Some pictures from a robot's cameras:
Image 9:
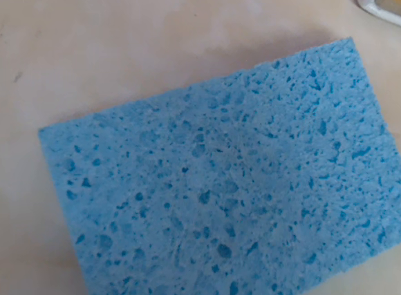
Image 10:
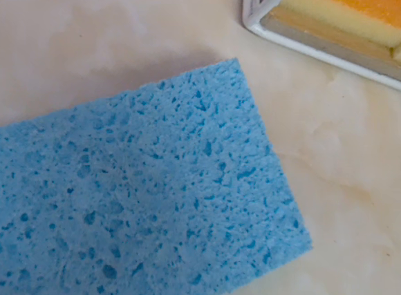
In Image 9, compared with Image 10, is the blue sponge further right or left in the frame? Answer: right
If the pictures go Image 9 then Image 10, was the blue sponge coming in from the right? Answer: yes
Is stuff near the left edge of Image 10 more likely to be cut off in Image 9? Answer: no
